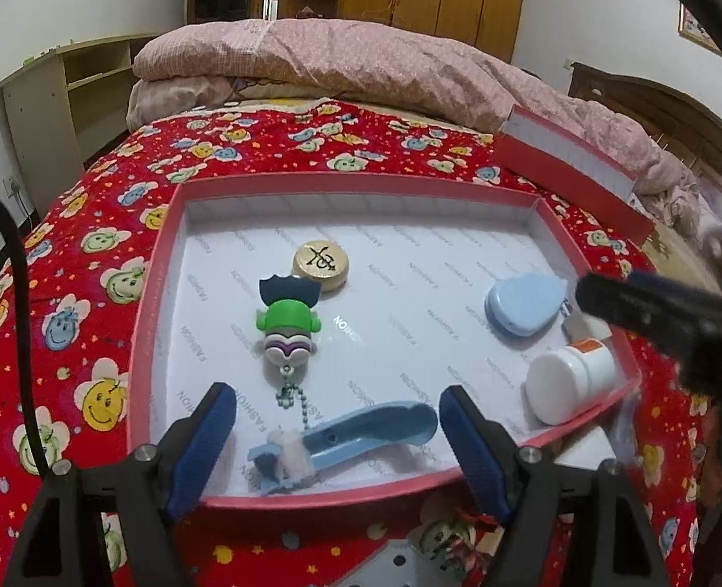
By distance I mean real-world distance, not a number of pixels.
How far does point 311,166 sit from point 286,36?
54.7 centimetres

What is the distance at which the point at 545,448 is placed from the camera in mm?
132

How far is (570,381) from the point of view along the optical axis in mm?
129

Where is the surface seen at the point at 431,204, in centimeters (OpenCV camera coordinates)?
(5.3, -6.5, 22.6)

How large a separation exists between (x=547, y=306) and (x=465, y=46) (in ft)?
2.814

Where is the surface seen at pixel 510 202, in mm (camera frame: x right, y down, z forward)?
(125, -76, 237)

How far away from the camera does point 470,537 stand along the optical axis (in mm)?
108

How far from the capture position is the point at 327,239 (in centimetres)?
20.0

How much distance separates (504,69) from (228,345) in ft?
2.977

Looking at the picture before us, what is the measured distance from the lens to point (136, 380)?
0.098 m

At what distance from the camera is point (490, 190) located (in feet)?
0.745

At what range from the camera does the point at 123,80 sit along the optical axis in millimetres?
1133

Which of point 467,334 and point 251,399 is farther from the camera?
point 467,334

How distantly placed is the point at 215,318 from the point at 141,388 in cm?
5.8

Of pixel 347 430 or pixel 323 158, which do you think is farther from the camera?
pixel 323 158

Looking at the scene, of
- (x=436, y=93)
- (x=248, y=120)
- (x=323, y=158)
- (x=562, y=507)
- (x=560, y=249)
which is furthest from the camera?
(x=436, y=93)

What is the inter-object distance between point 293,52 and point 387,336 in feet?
2.149

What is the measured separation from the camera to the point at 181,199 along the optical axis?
16.7 cm

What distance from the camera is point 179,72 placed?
492 millimetres

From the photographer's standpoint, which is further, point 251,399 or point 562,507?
point 251,399

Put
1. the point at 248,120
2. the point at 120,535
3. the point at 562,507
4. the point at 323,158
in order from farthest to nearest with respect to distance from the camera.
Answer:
the point at 248,120, the point at 323,158, the point at 120,535, the point at 562,507

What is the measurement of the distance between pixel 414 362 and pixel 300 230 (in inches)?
4.27

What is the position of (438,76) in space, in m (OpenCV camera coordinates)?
(0.181, -0.479, 0.576)
